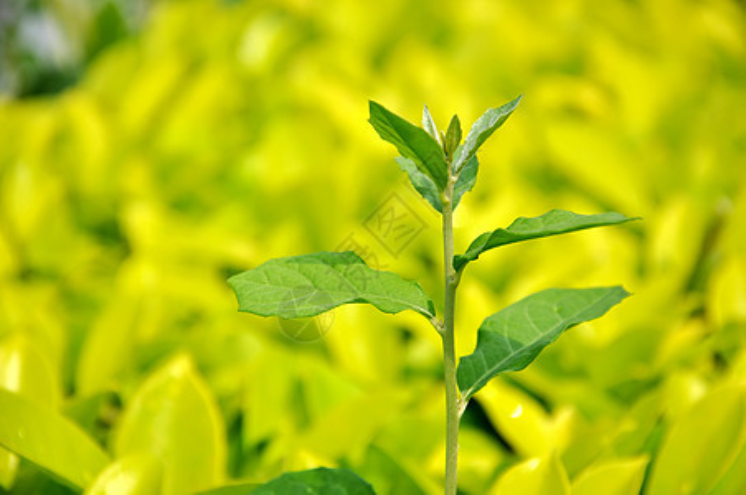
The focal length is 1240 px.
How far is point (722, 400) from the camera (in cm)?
37.1
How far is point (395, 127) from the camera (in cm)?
30.5
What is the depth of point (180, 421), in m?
0.40
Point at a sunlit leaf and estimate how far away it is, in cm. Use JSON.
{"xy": [324, 287], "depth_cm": 30.4}
